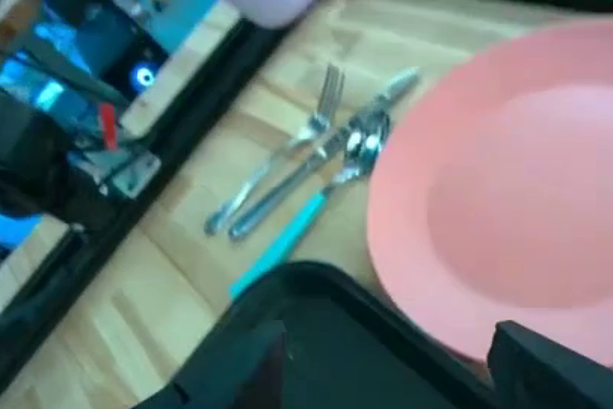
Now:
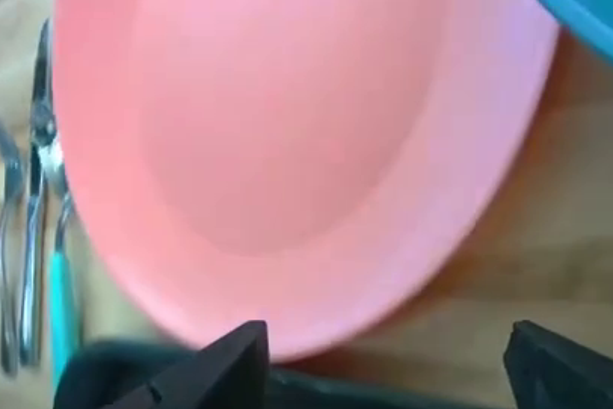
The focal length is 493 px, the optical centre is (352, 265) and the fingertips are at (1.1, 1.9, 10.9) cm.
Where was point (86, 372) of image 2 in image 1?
[281, 276]
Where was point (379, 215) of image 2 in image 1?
[572, 323]
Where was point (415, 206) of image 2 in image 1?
[599, 333]
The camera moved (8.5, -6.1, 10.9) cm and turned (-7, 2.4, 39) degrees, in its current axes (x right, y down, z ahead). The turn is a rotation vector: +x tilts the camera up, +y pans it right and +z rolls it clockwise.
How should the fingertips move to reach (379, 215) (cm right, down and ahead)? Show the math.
Match in image 1: (572, 323)
Lens distortion: small
Without the rotation = (572, 323) rotated by (7, -2.4, -39) degrees = (519, 123)
Parallax in x = 519 − 379 = 140 px
Pixels from centre = 519 − 352 = 167 px
Depth = (focal length × move right − pixels from centre × move ahead) ÷ parallax = (493 × 8.5 − 167 × 10.9) ÷ 140 = (4190.5 − 1820.3) ÷ 140 = 2370.2 ÷ 140 = 16.9 cm
Right of the camera = (x − centre x) × depth ÷ focal length = (379 − 352) × 16.9 ÷ 493 = 0.9 cm
Down from the camera = (y − centre y) × depth ÷ focal length = (215 − 265) × 16.9 ÷ 493 = -1.7 cm
From the fingertips = (right, down, depth) − fingertips = (0.9, -1.7, 16.9) − (1.1, 1.9, 10.9) = (-0.2, -3.6, 6.0) cm
Is that point where the fingertips would close? no
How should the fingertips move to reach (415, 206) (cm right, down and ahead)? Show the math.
Match in image 1: (599, 333)
Lens distortion: small
Without the rotation = (599, 333) rotated by (7, -2.4, -39) degrees = (546, 114)
Parallax in x = 546 − 415 = 131 px
Pixels from centre = 546 − 352 = 194 px
Depth = (focal length × move right − pixels from centre × move ahead) ÷ parallax = (493 × 8.5 − 194 × 10.9) ÷ 131 = (4190.5 − 2114.6) ÷ 131 = 2075.9 ÷ 131 = 15.8 cm
Right of the camera = (x − centre x) × depth ÷ focal length = (415 − 352) × 15.8 ÷ 493 = 2.0 cm
Down from the camera = (y − centre y) × depth ÷ focal length = (206 − 265) × 15.8 ÷ 493 = -1.9 cm
From the fingertips = (right, down, depth) − fingertips = (2.0, -1.9, 15.8) − (1.1, 1.9, 10.9) = (0.9, -3.8, 4.9) cm
Is that point where the fingertips would close? no
